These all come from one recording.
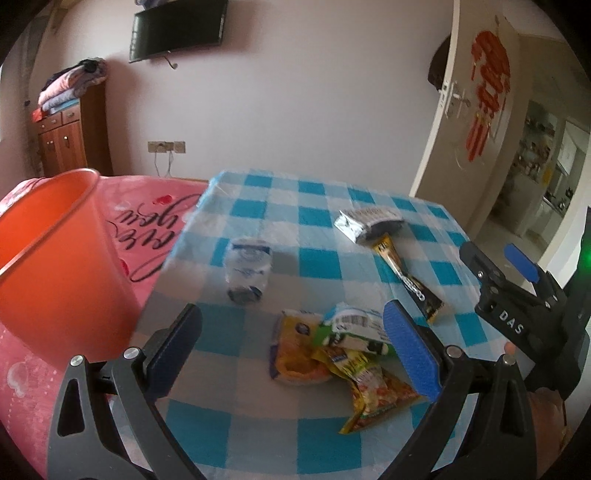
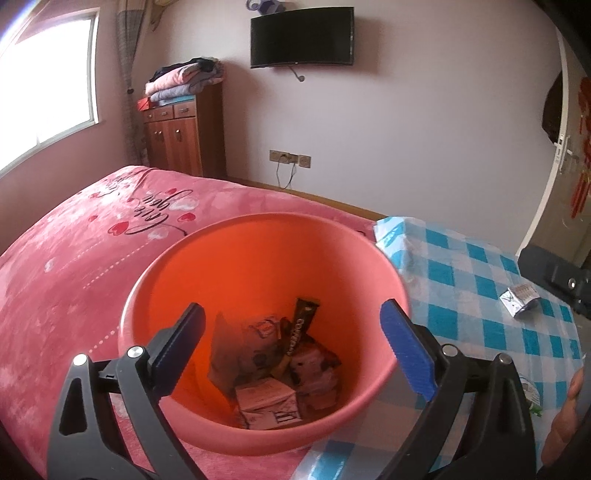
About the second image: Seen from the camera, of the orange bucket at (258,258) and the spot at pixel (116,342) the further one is the spot at pixel (116,342).
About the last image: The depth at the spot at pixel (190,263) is 8.1 inches.
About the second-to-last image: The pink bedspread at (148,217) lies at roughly 19.1 inches from the camera.
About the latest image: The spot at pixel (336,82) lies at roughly 45.8 inches from the camera.
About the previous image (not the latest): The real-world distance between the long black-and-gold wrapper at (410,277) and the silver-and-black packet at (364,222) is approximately 4.5 inches.
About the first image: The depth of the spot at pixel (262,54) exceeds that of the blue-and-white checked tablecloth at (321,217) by 24.6 inches.
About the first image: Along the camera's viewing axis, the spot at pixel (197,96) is 46.4 inches out.
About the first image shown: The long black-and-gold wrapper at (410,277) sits 11.0 inches from the camera.
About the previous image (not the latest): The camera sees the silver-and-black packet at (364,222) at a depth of 13.6 inches.
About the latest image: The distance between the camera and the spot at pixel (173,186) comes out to 32.6 inches.
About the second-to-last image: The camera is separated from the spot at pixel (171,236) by 17.7 inches.
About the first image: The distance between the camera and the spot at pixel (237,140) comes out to 54.5 inches.
